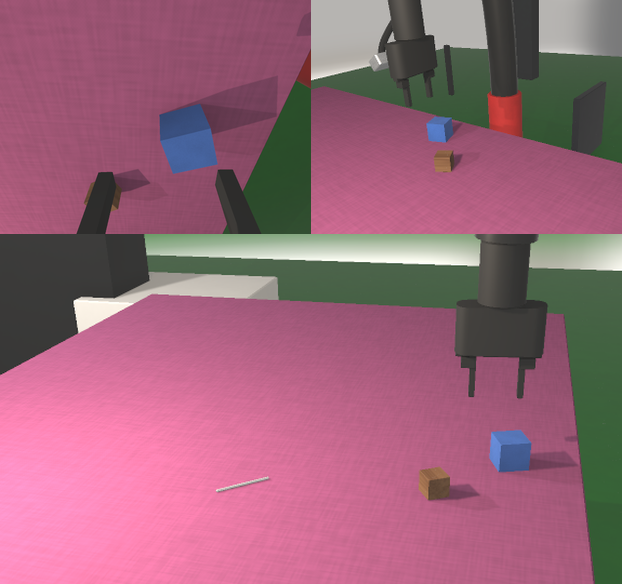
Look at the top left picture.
I need to center on the block located at (187, 139). Shift left or right?
Answer: right
Question for the scene: gripper goes 0.71 inches ahead in its facing direction — is the block located at (187, 139) still beyond it? (yes/no)
Answer: yes
